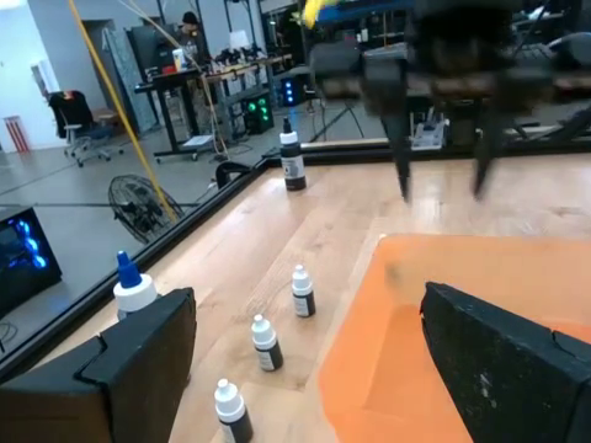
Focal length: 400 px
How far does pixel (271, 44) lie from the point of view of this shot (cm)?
439.2 cm
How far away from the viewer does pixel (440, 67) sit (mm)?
253 mm
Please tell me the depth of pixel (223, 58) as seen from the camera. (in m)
4.187 m
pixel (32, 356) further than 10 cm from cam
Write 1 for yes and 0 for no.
1
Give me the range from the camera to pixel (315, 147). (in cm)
84.2 cm
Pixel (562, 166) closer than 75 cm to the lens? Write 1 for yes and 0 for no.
1
